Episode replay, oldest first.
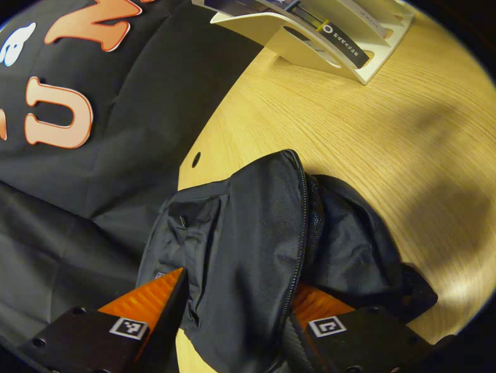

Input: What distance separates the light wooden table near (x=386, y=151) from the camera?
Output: 15.8 cm
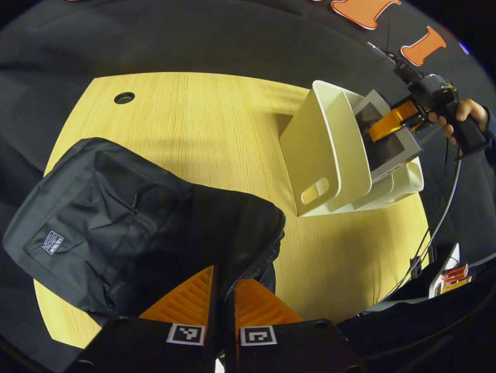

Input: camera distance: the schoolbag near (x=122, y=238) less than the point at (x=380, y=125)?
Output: Yes
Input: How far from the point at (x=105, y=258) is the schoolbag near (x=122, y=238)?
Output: 4.5 cm
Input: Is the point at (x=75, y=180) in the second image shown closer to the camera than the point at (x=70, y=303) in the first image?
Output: Yes
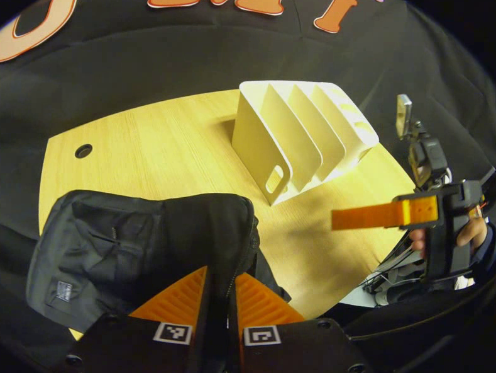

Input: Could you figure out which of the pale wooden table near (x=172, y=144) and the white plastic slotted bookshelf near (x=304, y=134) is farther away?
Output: The pale wooden table
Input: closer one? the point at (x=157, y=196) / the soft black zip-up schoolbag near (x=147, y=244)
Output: The soft black zip-up schoolbag near (x=147, y=244)
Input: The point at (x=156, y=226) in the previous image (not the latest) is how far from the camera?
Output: 27.7 cm
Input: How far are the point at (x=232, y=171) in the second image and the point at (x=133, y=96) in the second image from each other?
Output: 36.3 cm
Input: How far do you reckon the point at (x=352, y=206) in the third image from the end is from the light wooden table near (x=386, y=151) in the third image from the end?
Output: 7.6 cm
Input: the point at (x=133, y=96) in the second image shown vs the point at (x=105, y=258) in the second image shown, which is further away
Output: The point at (x=133, y=96) in the second image shown
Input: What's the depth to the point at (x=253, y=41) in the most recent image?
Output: 49.2 cm
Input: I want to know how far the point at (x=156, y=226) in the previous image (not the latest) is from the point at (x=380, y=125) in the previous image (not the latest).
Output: 45.2 cm
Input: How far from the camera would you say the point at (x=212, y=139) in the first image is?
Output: 56.5 cm
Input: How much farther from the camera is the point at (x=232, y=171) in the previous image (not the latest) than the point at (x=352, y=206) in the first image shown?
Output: 26.2 cm
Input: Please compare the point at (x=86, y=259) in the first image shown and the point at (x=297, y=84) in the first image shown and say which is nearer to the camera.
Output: The point at (x=297, y=84) in the first image shown
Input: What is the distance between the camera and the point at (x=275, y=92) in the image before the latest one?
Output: 59.1 cm
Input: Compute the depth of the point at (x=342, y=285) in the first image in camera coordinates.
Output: 10.4 cm
